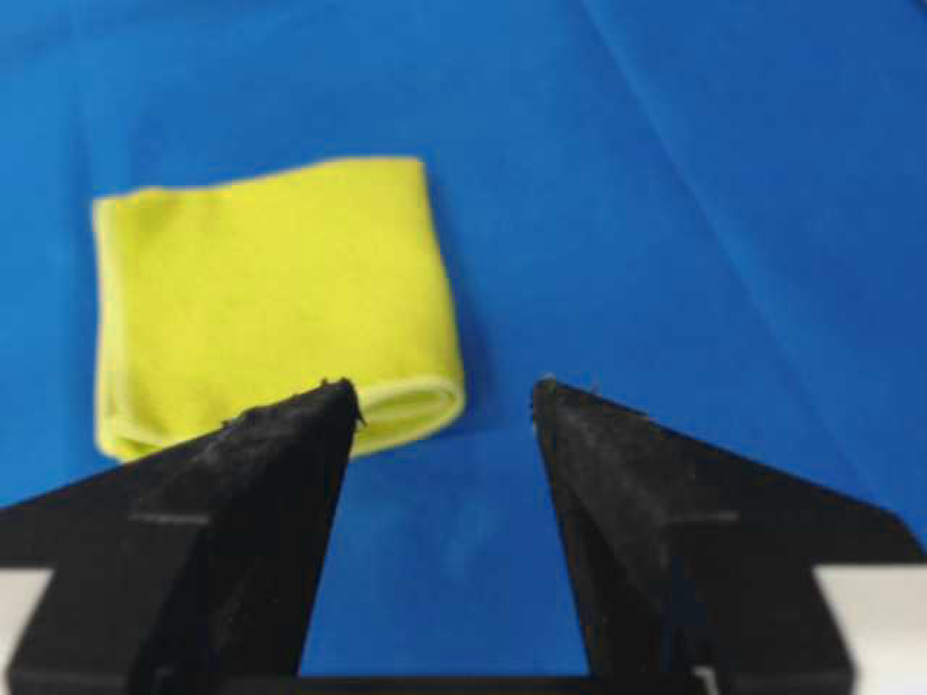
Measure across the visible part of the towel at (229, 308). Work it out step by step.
Real size ≈ 15.0 cm
Edge pixels: (100, 312), (450, 303)
Apparent size = √((450 - 100)² + (312 - 303)²) = 350 px
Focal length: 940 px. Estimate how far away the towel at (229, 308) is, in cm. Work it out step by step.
Distance = focal length · real size / apparent size = 940 · 15.0 / 350 = 40.3 cm
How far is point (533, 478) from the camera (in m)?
0.36
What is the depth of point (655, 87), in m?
0.49
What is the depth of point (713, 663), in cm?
7.7
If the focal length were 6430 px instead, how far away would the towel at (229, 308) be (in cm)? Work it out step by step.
Distance = focal length · real size / apparent size = 6430 · 15.0 / 350 = 275.6 cm
